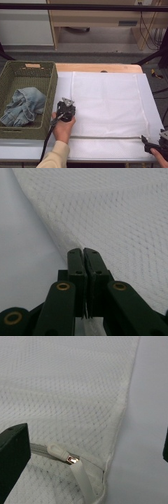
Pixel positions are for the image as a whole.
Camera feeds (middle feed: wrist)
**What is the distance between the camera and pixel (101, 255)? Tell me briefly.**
The range from the camera to pixel (101, 255) is 11.3 cm.

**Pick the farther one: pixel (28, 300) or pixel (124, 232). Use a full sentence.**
In this photo, of pixel (28, 300) and pixel (124, 232), the more distant one is pixel (124, 232).

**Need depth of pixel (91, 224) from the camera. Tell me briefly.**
The camera is separated from pixel (91, 224) by 13.4 cm.

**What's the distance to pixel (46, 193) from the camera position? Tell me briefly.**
The camera's distance to pixel (46, 193) comes out to 15.1 cm.

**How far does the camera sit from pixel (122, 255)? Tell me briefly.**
The distance from the camera to pixel (122, 255) is 11.6 cm.

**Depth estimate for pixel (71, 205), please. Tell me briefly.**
Along the camera's viewing axis, pixel (71, 205) is 14.4 cm out.

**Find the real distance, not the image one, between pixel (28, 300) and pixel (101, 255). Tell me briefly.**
The straight-line distance between pixel (28, 300) and pixel (101, 255) is 5.9 cm.

